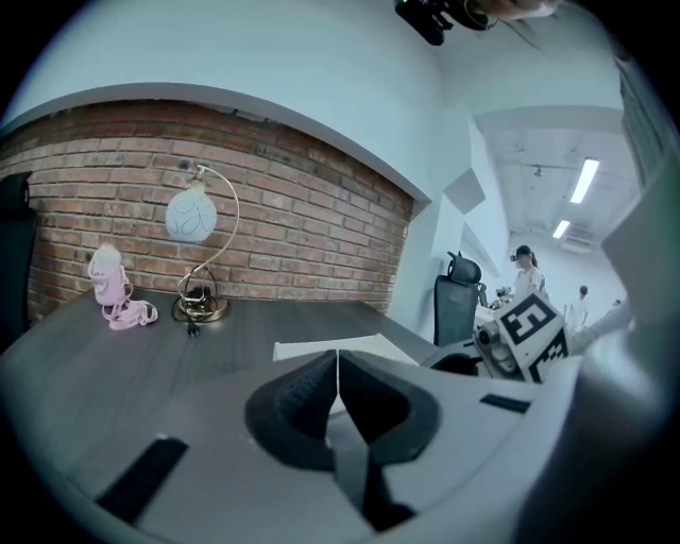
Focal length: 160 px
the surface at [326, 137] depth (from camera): 19.6 in
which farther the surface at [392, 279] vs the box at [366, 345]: the surface at [392, 279]
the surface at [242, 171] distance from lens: 17.9 in
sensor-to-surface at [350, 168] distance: 26.1 in
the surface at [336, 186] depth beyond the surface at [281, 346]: 16.0 in
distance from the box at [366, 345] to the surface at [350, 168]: 28.4 in
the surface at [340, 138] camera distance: 19.4 in
